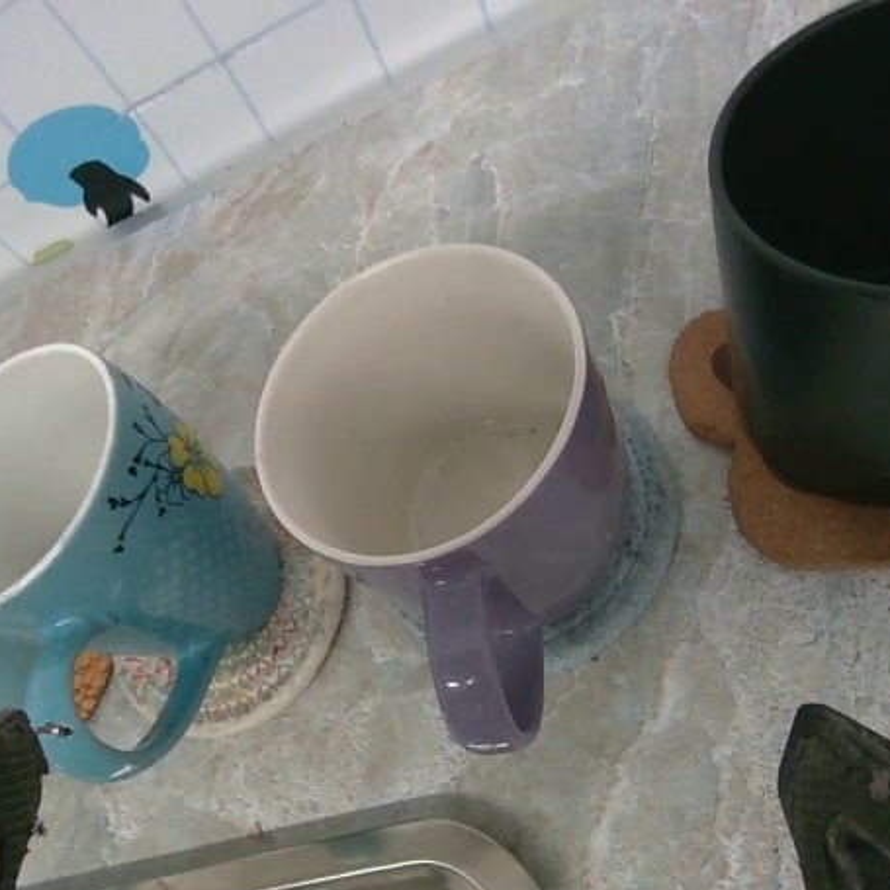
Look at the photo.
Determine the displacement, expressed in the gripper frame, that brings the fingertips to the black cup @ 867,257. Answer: That's 134 mm to the right, 32 mm up and 158 mm forward.
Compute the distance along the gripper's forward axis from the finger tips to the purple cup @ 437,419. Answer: Roughly 162 mm.
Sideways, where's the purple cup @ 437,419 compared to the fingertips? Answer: Should be 10 mm to the right.
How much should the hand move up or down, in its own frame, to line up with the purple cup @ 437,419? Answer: The gripper's vertical error to the purple cup @ 437,419, expressed in its own frame, is 22 mm down.
